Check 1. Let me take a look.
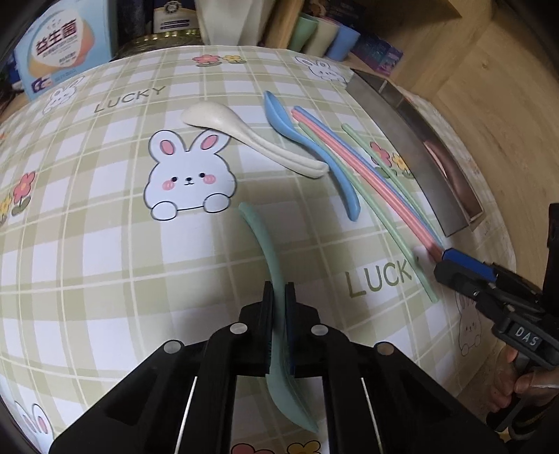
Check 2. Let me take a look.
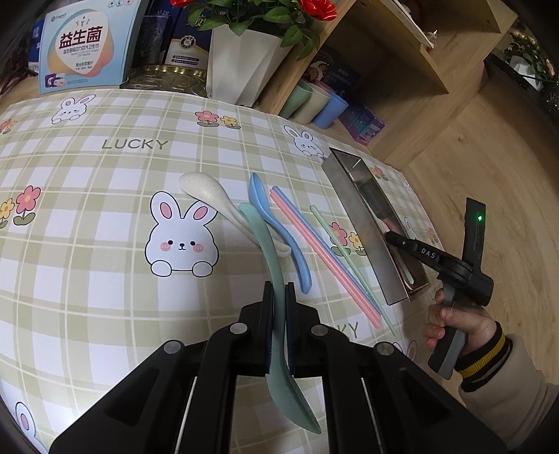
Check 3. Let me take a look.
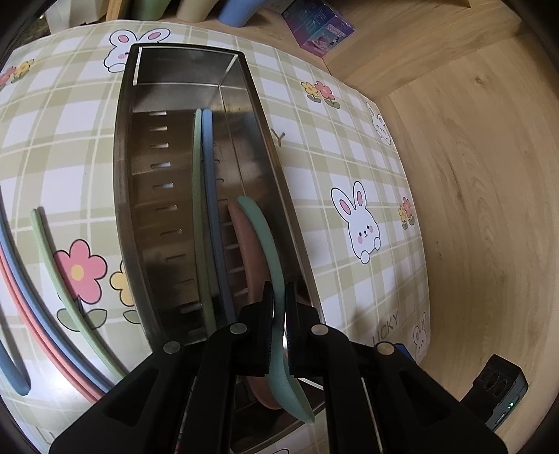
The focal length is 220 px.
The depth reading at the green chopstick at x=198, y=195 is 13.8 cm.
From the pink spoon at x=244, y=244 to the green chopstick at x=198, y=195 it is 4.7 cm.
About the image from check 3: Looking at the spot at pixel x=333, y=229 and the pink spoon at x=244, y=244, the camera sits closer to the pink spoon at x=244, y=244.
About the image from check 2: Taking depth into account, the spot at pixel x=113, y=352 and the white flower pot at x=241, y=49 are 45.5 cm apart.
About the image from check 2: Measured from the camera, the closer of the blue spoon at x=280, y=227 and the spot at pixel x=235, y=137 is the blue spoon at x=280, y=227.
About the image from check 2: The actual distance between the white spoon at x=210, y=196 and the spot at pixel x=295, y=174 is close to 16.2 cm.
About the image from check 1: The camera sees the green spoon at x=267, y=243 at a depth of 13.5 cm.
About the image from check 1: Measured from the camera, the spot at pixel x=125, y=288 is 10.7 cm away.
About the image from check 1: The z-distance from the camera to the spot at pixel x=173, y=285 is 11.8 cm.
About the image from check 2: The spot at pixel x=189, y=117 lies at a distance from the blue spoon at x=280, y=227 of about 23.8 cm.
